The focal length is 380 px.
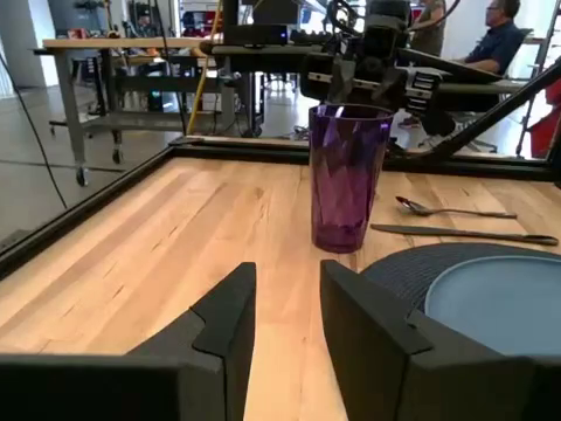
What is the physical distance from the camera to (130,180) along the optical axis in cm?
60.8

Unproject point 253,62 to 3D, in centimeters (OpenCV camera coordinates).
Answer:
(-7.8, -40.7, 104.2)

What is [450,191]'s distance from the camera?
25.49 inches

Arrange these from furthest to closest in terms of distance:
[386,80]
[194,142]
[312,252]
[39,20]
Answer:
1. [39,20]
2. [194,142]
3. [386,80]
4. [312,252]

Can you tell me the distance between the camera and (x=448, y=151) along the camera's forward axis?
72.5 cm

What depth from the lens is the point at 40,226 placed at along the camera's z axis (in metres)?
0.45

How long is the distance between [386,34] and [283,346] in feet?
1.41

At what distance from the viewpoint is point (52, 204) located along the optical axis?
2344 mm

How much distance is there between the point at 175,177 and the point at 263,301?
14.61 inches

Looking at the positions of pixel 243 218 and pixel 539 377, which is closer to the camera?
pixel 539 377

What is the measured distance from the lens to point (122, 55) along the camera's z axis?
2.94 m

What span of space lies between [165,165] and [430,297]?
20.90 inches

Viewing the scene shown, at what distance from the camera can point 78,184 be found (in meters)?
2.63

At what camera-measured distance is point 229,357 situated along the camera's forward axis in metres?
0.06

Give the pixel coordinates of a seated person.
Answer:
(492,42)

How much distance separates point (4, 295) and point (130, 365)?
40.4 cm

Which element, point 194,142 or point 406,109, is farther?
point 194,142

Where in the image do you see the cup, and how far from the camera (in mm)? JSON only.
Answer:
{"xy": [348, 176], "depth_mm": 405}

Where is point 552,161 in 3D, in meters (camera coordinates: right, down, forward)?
(0.488, -0.087, 0.711)
